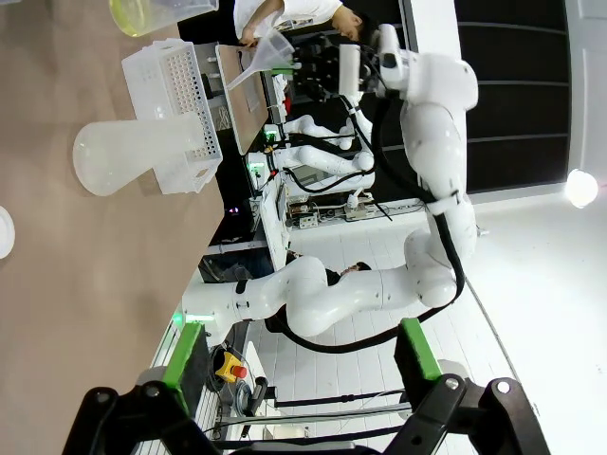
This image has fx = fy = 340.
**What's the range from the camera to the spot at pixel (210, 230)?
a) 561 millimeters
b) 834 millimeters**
b) 834 millimeters

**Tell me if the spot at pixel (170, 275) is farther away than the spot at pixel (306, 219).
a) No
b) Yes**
a) No

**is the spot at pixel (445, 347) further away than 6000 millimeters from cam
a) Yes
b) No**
b) No

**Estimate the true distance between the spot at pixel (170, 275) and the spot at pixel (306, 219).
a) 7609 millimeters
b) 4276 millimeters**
b) 4276 millimeters

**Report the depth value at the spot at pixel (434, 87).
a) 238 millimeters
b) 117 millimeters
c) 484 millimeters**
c) 484 millimeters

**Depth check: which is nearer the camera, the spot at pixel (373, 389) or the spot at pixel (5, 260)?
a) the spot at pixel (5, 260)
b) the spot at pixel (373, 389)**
a) the spot at pixel (5, 260)

